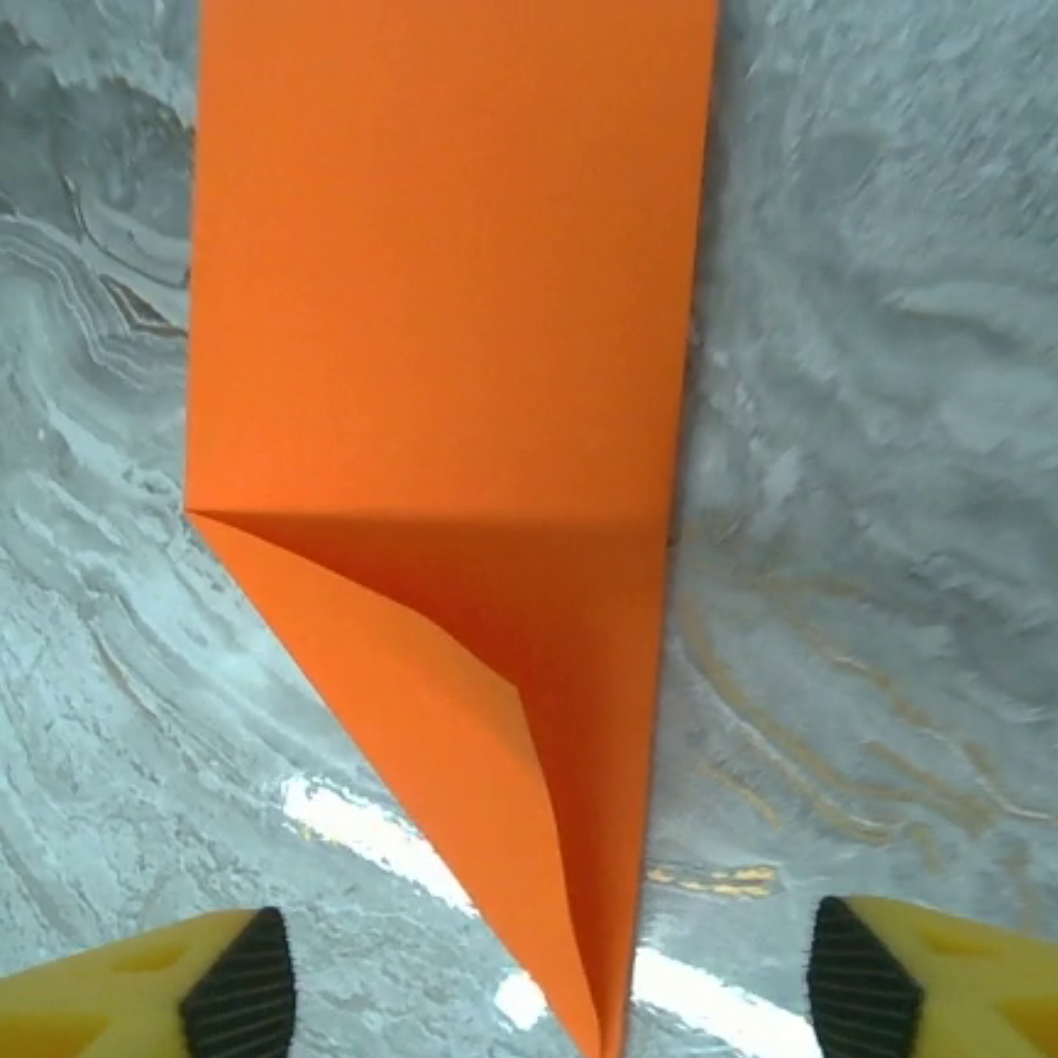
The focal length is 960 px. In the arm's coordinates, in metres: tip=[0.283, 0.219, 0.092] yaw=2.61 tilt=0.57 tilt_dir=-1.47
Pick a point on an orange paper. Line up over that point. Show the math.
Orange paper: at (448, 189)
Where the gripper would land: (711, 787)
Error right in the picture ~ -0.041 m
Error up in the picture ~ 0.107 m
Picture right, in the arm's axes = (cos(yaw), sin(yaw)) = (cos(2.61), sin(2.61)) = (-0.862, 0.507)
Picture up, in the arm's axes = (-sin(yaw), cos(yaw)) = (-0.507, -0.862)
Move = error right * picture right + error up * picture up = -0.041 * (-0.862, 0.507) + 0.107 * (-0.507, -0.862) = (-0.019, -0.113) m
New position = tip + move = (0.283, 0.219) + (-0.019, -0.113) = (0.264, 0.106) m
Distance to move = sqrt((-0.019)**2 + (-0.113)**2) = 0.115 m
Lined up to begin with (within 0.02 m)? 0.115 >= 0.02, so no
